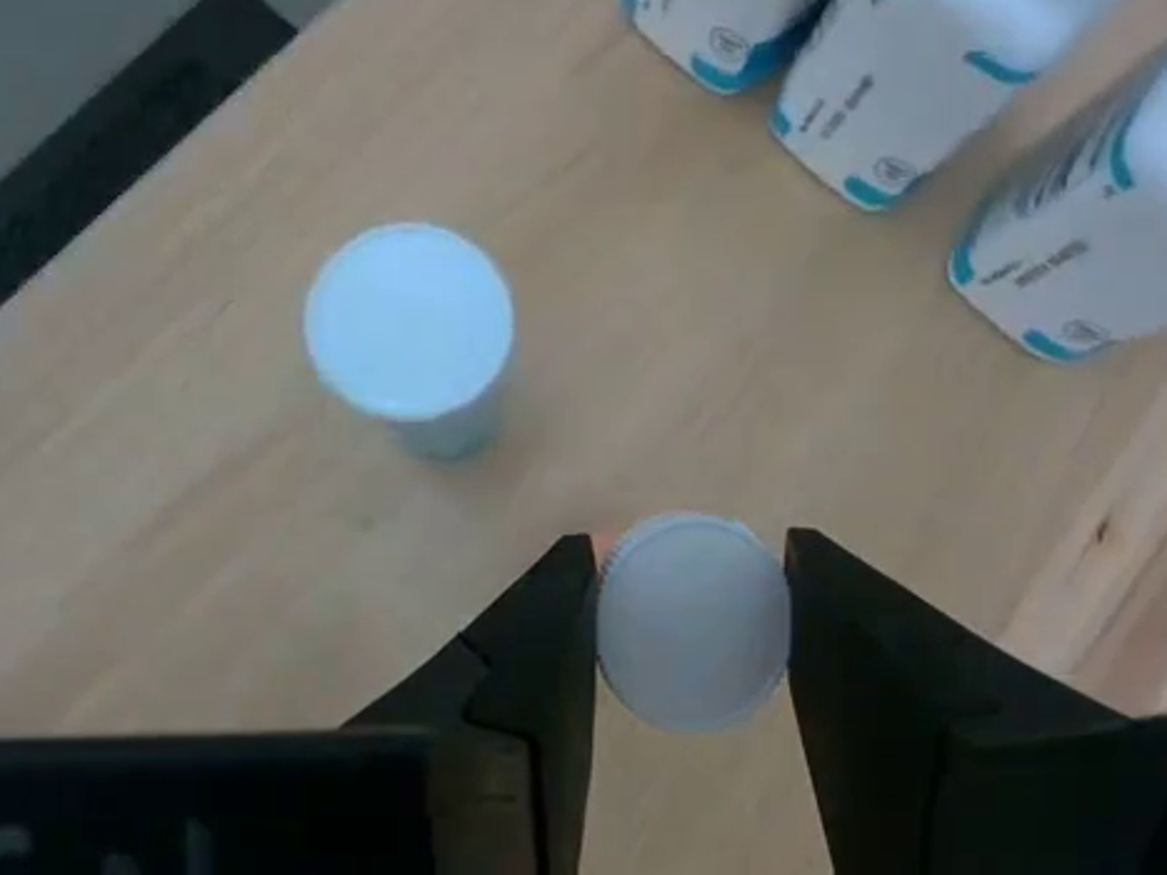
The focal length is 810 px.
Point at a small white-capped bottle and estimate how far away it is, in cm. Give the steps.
Position in the image: (690, 623)
Edges: (690, 513), (696, 730)
Size in the image = √((696 − 690)² + (730 − 513)²) = 217 px
Physical size ≈ 2.6 cm
Distance from the camera = focal length × physical size ÷ size in the image = 810 × 2.6 ÷ 217 = 9.7 cm
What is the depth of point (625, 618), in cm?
9.6
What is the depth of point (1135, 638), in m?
0.327
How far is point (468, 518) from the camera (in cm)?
15.6
